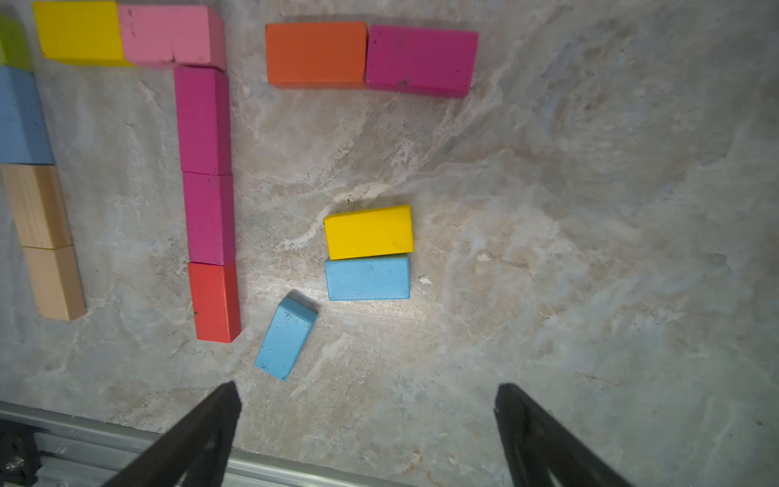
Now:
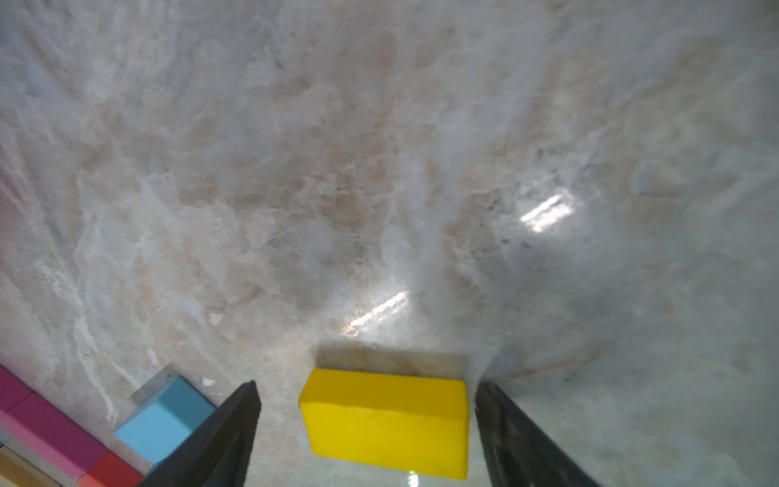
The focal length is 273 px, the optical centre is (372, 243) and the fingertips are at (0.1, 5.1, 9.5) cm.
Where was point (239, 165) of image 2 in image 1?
[583, 223]
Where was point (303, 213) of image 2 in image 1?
[584, 258]
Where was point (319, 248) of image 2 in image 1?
[573, 274]
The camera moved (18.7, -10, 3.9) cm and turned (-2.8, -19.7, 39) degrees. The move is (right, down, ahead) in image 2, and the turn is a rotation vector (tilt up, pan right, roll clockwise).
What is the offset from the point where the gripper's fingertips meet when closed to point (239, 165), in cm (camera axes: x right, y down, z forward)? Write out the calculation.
Same point in image 1: (583, 223)
Lens distortion: small
Without the rotation = (583, 223) rotated by (2.8, 19.7, -39) degrees = (690, -25)
Parallax in x = 690 − 239 = 451 px
Pixels from centre = 690 − 372 = 318 px
Depth = (focal length × move right − pixels from centre × move ahead) ÷ parallax = (273 × 18.7 − 318 × 3.9) ÷ 451 = (5105.1 − 1240.2) ÷ 451 = 3864.9 ÷ 451 = 8.6 cm
Right of the camera ≈ -4.2 cm
Down from the camera ≈ -2.3 cm
From the fingertips = (right, down, depth) − fingertips = (-4.2, -2.3, 8.6) − (0.1, 5.1, 9.5) = (-4.3, -7.4, -0.9) cm
Would the fingertips close on that exact spot? no
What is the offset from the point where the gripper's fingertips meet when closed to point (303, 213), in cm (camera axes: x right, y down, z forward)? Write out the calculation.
Same point in image 1: (584, 258)
Lens distortion: small
Without the rotation = (584, 258) rotated by (2.8, 19.7, -39) degrees = (727, 10)
Parallax in x = 727 − 303 = 424 px
Pixels from centre = 727 − 372 = 355 px
Depth = (focal length × move right − pixels from centre × move ahead) ÷ parallax = (273 × 18.7 − 355 × 3.9) ÷ 424 = (5105.1 − 1384.5) ÷ 424 = 3720.6 ÷ 424 = 8.8 cm
Right of the camera = (x − centre x) × depth ÷ focal length = (303 − 372) × 8.8 ÷ 273 = -2.2 cm
Down from the camera = (y − centre y) × depth ÷ focal length = (213 − 243) × 8.8 ÷ 273 = -1.0 cm
From the fingertips = (right, down, depth) − fingertips = (-2.2, -1.0, 8.8) − (0.1, 5.1, 9.5) = (-2.3, -6.1, -0.7) cm
Would the fingertips close on that exact spot? no
